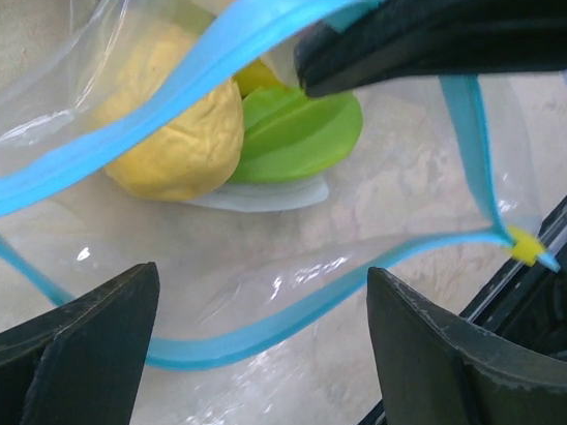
In this picture, how far from the camera is the spot at 364,274? Answer: ~172 millimeters
How far would I have to move to get from the spot at 364,274 to the spot at 435,259 in a straight line? Answer: ~171 millimeters
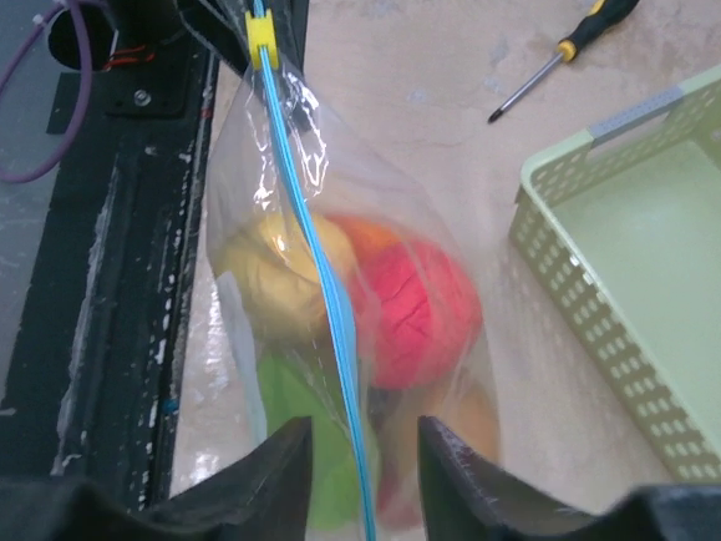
In this picture, how far from the camera is the spot at 32,213? Answer: ~442 millimeters
How far would I have to move to get from the spot at 496,278 to the spot at 547,304 in a straight line? Answer: ~43 millimeters
